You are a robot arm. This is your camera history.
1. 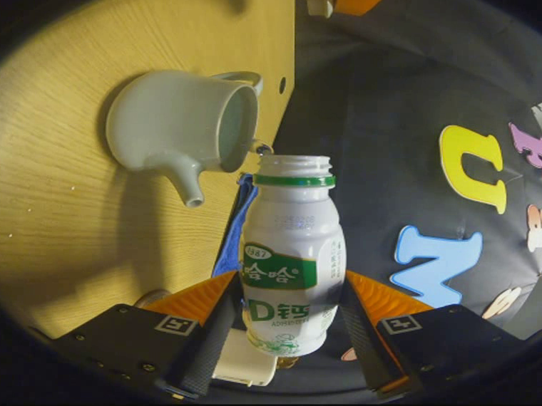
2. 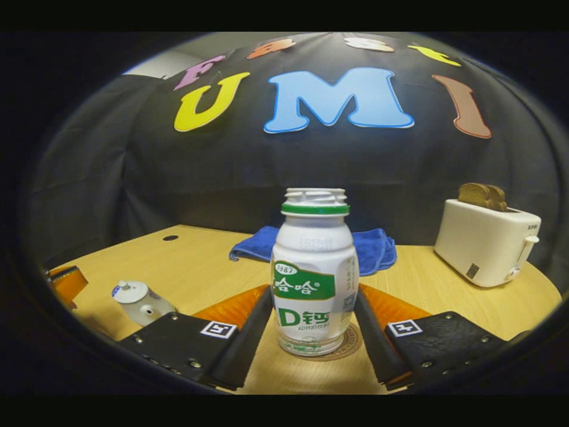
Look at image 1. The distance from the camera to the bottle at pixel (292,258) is 10.6 centimeters.
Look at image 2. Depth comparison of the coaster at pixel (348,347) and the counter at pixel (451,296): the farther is the counter.
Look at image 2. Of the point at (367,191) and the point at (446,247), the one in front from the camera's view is the point at (446,247).
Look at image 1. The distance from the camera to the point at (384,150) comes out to 53.1 centimeters.
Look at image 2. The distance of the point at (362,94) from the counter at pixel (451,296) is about 50.2 centimeters.
